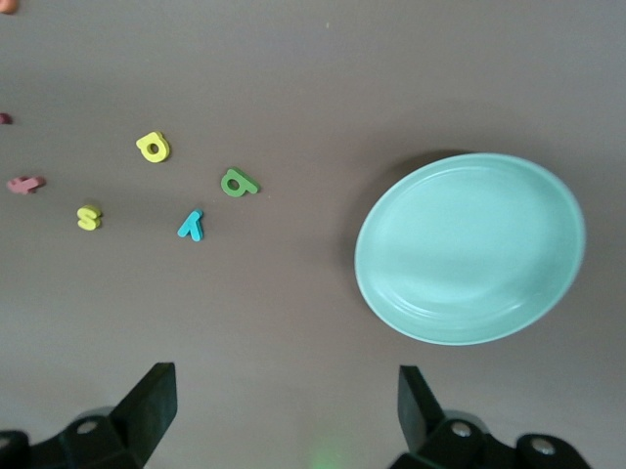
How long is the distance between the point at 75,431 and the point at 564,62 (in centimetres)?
37.0

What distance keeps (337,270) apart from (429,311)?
105mm

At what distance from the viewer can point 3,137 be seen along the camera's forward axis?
1.185 feet

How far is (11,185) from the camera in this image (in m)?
0.372

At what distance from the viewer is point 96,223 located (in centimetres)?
38.5

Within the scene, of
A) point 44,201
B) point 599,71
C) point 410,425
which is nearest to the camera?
point 410,425

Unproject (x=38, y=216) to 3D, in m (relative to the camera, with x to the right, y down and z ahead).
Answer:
(-0.292, -0.021, 0.396)

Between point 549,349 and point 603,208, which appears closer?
point 603,208

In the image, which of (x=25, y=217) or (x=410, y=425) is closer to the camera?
(x=410, y=425)

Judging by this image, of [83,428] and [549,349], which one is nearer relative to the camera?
[83,428]

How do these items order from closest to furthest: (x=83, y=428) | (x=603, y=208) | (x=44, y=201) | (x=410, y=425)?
1. (x=83, y=428)
2. (x=410, y=425)
3. (x=603, y=208)
4. (x=44, y=201)

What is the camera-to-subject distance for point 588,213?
338 mm

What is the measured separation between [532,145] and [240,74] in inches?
10.00

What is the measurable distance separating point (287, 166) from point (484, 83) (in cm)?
17.8

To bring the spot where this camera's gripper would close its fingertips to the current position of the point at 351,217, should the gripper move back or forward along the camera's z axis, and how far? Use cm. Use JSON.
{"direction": "forward", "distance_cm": 19.9}

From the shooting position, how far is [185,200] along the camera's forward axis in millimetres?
372

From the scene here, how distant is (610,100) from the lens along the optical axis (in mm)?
298

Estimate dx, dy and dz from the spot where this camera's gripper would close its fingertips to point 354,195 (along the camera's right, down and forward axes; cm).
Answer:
(4.7, -9.7, 18.9)

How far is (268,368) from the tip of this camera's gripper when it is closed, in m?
0.315

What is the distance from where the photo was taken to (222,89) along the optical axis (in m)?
0.323

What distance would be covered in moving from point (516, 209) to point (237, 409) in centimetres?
41.1

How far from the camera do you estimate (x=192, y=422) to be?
51.4 cm

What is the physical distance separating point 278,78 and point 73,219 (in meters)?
0.262

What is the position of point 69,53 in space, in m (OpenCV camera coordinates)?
(-0.211, -0.157, 0.322)

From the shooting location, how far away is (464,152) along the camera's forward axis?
12.85 inches

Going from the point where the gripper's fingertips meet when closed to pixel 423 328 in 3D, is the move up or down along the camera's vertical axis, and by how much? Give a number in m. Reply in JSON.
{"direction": "down", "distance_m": 0.037}

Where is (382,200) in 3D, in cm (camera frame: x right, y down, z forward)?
(5.8, -3.0, 32.4)
